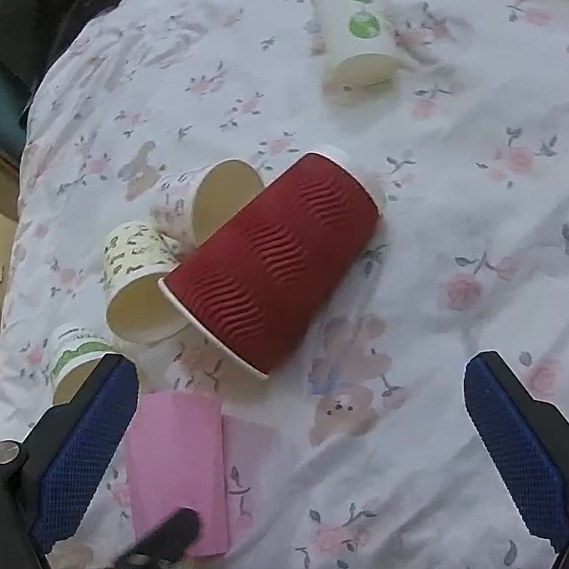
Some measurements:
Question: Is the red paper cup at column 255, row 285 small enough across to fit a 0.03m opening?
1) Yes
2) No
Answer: 2

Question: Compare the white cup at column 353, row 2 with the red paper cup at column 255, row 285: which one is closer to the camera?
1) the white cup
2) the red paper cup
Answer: 2

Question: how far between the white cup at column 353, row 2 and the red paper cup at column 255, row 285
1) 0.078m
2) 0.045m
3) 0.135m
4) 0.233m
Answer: 4

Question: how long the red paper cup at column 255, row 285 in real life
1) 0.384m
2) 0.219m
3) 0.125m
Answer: 3

